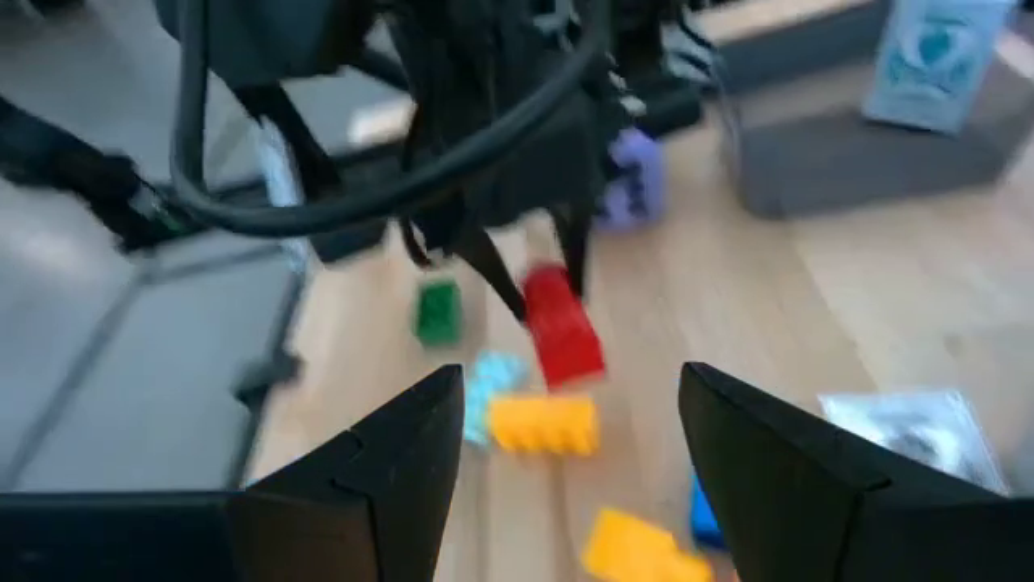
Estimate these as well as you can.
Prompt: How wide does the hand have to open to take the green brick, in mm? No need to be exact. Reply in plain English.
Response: Roughly 35 mm.

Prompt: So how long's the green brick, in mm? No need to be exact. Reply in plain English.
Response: My estimate is 52 mm.

